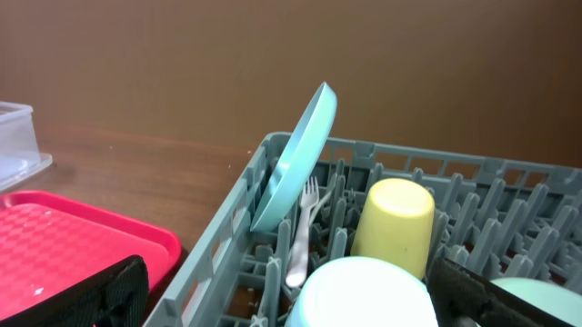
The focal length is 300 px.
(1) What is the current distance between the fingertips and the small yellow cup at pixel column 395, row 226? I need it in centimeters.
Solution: 18
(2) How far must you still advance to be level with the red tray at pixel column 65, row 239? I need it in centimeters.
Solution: 21
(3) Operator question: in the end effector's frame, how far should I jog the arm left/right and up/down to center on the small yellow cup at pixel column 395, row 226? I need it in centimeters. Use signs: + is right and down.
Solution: [9, 8]
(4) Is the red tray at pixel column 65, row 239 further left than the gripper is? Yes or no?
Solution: yes
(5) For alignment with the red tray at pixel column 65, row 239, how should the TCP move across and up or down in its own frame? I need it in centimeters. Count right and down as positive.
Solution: [-27, 16]
